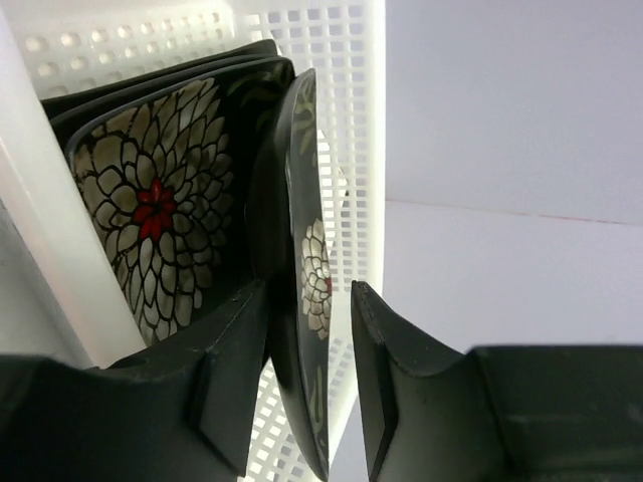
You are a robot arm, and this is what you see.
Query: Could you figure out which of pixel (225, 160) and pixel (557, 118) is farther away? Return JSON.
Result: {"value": "pixel (557, 118)"}
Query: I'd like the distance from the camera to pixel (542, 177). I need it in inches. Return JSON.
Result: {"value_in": 18.8}
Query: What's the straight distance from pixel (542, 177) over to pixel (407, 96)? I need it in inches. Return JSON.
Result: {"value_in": 7.7}
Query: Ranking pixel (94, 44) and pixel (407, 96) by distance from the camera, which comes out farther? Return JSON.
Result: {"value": "pixel (407, 96)"}
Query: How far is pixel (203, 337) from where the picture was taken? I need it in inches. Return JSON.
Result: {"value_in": 3.5}
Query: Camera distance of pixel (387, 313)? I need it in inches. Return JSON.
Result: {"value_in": 4.2}
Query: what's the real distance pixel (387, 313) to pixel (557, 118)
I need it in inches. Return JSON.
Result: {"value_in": 15.9}
